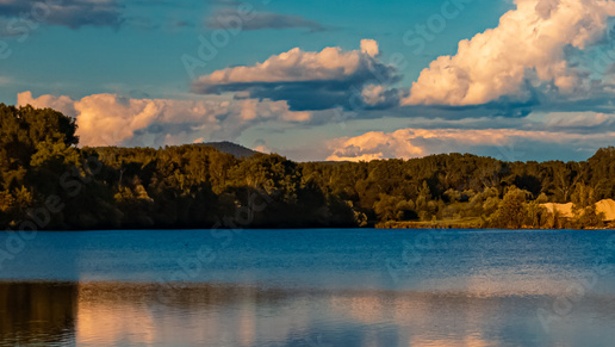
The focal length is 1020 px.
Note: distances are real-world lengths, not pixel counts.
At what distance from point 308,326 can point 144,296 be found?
12830 mm

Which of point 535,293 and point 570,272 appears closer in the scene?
point 535,293

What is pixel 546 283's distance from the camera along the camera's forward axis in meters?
52.8

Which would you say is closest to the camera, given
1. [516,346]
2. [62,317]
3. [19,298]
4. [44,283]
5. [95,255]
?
[516,346]

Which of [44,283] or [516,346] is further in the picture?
[44,283]

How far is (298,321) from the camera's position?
31.7m

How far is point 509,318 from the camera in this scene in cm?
3284

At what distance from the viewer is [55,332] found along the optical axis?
2836 centimetres

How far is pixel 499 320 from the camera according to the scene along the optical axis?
32377mm

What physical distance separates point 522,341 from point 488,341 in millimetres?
933

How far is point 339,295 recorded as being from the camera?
1685 inches

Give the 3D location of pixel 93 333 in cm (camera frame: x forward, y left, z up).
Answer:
(2805, 588, -440)

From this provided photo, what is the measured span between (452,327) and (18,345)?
12.3 m

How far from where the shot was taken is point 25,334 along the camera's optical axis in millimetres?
27808

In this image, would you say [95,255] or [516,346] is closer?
[516,346]

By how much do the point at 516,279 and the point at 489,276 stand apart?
10.9 ft

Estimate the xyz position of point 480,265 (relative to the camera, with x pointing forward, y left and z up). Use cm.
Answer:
(7241, -1236, -655)

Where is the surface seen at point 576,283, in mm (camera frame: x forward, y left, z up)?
(52495, -13905, -5679)

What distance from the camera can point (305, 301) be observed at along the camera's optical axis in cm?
3935

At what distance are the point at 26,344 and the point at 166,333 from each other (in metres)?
3.98

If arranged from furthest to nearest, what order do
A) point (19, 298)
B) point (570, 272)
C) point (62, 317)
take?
1. point (570, 272)
2. point (19, 298)
3. point (62, 317)

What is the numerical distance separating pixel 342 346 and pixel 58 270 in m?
38.2

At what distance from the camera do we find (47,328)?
29.3m
